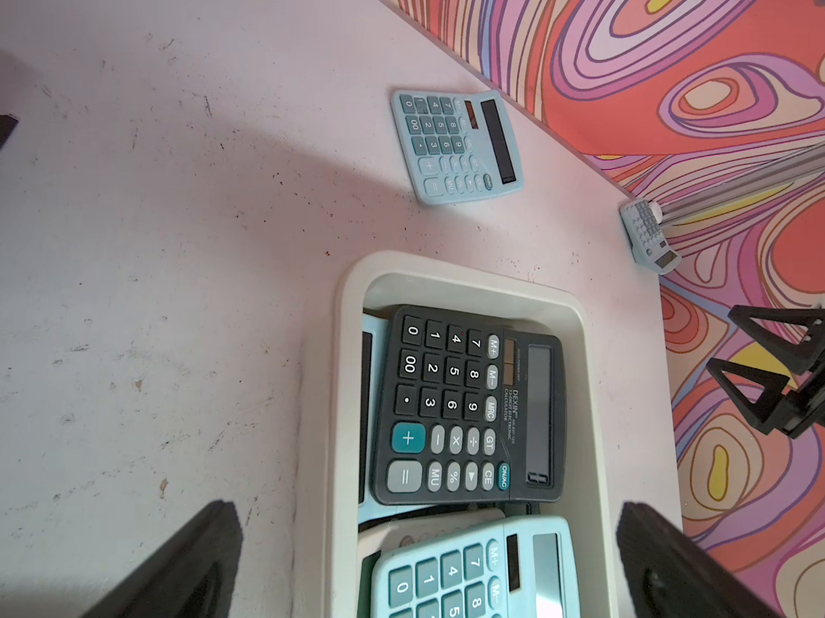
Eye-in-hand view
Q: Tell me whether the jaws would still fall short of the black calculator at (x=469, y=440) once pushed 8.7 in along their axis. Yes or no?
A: No
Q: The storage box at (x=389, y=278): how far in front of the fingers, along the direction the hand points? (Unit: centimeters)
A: 12.2 cm along the approach axis.
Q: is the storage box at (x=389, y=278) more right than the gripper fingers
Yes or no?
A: No
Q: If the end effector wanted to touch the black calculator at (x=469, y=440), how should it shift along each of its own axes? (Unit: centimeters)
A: The gripper should go 1.5 cm right, 9.4 cm down and 12.5 cm forward.
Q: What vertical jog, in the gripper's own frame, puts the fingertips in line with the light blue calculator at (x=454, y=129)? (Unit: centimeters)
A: Move 8.2 cm up.
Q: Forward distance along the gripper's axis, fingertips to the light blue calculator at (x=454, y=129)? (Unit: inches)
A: It's 15.7 in.
